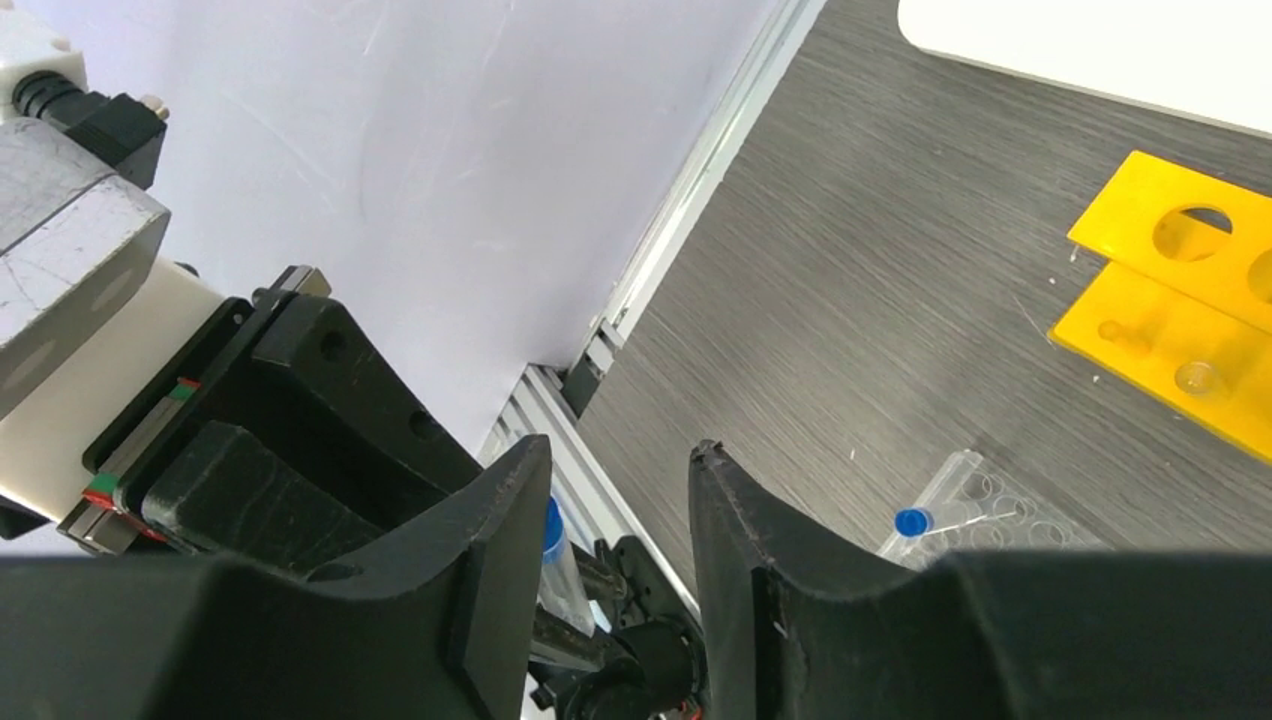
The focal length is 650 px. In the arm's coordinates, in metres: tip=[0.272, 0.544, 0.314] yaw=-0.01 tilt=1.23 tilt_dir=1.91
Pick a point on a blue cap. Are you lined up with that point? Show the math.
Blue cap: pixel (912, 518)
Spot straight below the gripper: (996, 479)
Error right in the image ≈ -0.017 m
Error up in the image ≈ -0.019 m
Image right, in the arm's axes = (cos(yaw), sin(yaw)) = (cos(-0.01), sin(-0.01)) = (1.000, -0.010)
Image up, in the arm's axes = (-sin(yaw), cos(yaw)) = (0.010, 1.000)
Move = error right × image right + error up × image up = -0.017 × (1.000, -0.010) + (-0.019) × (0.010, 1.000) = (-0.017, -0.019) m
Goal = tip + move = (0.272, 0.544) + (-0.017, -0.019) = (0.255, 0.525) m
Length of the move = √((-0.017)² + (-0.019)²) = 0.025 m
Lined up (within 0.02 m)? 0.025 ≥ 0.02, so no
